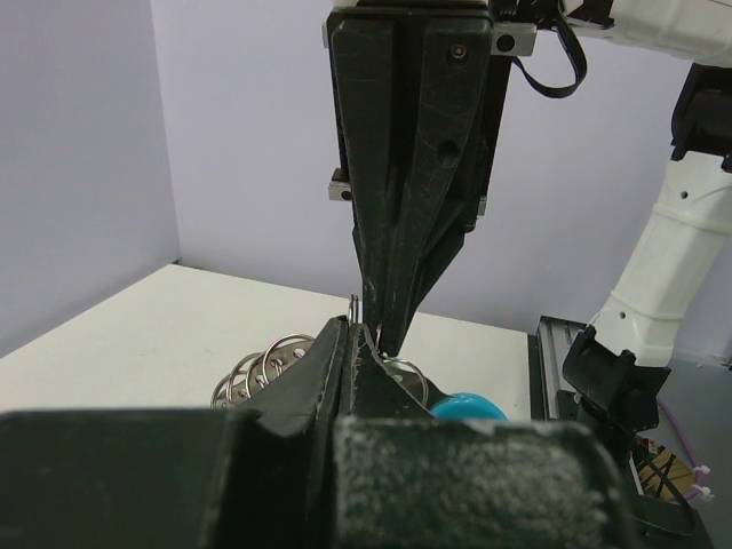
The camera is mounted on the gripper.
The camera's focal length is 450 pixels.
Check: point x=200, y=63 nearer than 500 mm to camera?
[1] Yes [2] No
2
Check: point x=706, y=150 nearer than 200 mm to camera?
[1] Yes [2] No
2
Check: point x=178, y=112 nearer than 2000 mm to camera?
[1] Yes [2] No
1
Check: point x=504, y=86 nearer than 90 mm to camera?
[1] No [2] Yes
1
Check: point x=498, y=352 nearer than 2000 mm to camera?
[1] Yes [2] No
1
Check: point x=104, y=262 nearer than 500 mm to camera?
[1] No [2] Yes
1
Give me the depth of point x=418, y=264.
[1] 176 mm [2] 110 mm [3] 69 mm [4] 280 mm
1
